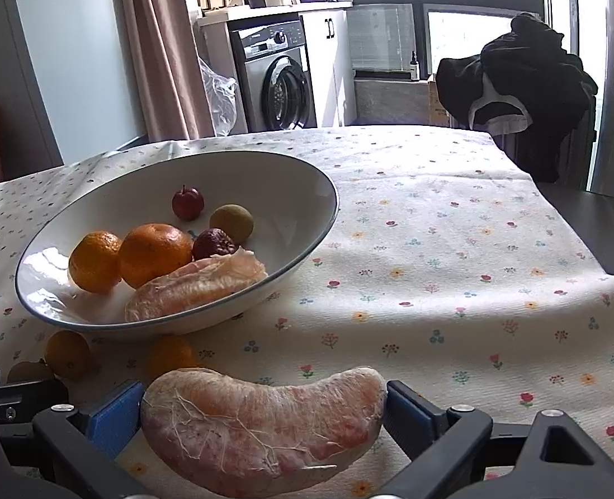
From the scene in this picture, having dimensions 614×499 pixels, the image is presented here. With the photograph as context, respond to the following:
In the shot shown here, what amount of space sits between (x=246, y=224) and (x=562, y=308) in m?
0.194

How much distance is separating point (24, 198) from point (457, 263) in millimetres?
499

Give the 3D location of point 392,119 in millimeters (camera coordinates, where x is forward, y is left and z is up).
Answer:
(2704, -587, 879)

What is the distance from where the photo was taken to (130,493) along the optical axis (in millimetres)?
53

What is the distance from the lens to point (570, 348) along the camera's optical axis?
0.173m

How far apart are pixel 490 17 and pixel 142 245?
2.772 m

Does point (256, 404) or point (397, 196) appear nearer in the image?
point (256, 404)

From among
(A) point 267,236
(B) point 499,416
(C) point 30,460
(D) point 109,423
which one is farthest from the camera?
(A) point 267,236

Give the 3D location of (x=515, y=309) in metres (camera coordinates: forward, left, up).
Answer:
(0.192, -0.107, -0.028)

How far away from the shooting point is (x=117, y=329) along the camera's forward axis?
6.39 inches

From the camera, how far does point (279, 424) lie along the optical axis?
0.113m

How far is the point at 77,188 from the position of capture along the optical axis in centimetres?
39.6

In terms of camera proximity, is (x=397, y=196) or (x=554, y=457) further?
(x=397, y=196)

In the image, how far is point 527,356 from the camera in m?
0.174

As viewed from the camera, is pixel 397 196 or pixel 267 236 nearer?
pixel 267 236

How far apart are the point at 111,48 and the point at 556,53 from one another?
1.227 m

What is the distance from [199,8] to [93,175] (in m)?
1.346

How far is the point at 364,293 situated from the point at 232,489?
143 mm

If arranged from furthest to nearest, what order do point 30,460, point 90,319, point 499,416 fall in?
point 90,319
point 499,416
point 30,460

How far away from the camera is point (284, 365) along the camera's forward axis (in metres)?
0.189

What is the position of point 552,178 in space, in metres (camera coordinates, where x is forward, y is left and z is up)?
(1.025, -0.697, 0.213)

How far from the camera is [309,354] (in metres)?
0.192

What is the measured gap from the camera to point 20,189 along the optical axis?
479mm
